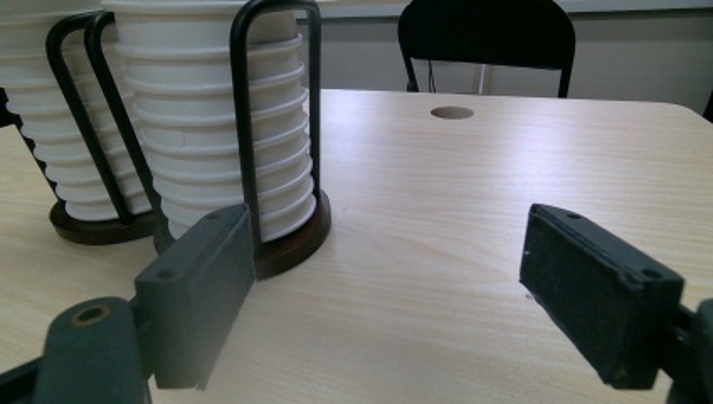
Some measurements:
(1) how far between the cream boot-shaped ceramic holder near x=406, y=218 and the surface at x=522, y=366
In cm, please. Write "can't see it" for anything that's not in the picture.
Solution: can't see it
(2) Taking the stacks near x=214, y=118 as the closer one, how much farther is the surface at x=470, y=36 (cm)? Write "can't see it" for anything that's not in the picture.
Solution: 74
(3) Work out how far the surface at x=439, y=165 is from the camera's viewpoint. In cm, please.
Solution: 31
